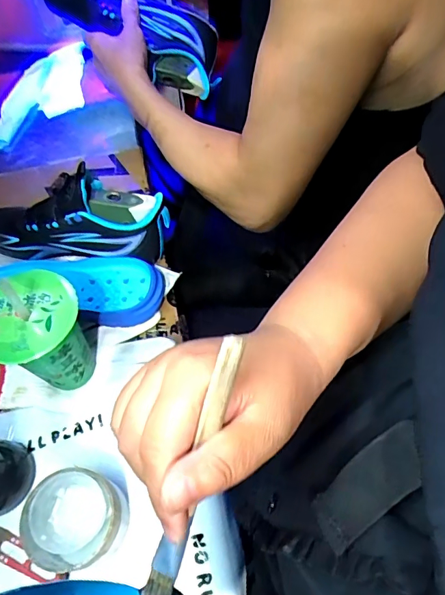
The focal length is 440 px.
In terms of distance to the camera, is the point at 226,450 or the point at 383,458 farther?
the point at 383,458

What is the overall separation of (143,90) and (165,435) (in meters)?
0.48

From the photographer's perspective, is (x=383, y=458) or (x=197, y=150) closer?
(x=383, y=458)

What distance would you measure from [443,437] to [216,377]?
0.334 ft

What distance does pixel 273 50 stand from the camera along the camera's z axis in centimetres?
41.7

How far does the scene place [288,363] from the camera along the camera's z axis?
0.23 metres

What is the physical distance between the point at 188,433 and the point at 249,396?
0.04 m

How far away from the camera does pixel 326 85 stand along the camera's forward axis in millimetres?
443

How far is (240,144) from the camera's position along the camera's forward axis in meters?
0.50

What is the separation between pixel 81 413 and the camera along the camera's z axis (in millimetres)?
475

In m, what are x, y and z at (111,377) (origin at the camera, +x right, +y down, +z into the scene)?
(-0.126, 0.091, 0.490)

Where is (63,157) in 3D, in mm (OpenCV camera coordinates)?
(-253, -221, 691)

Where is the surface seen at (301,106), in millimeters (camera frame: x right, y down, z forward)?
(80, -193, 445)

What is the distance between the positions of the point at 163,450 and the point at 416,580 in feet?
0.46

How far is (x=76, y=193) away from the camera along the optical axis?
492mm

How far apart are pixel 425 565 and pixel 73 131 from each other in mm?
752

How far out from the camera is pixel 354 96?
1.549 ft

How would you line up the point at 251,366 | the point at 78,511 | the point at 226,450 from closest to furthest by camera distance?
the point at 226,450
the point at 251,366
the point at 78,511

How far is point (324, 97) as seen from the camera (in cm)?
44.9

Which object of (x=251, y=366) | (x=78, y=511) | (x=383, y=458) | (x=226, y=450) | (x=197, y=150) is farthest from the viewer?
(x=197, y=150)

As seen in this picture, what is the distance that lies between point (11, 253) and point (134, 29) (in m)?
0.34

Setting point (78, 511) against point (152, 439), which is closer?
point (152, 439)

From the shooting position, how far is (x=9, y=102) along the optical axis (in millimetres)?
747
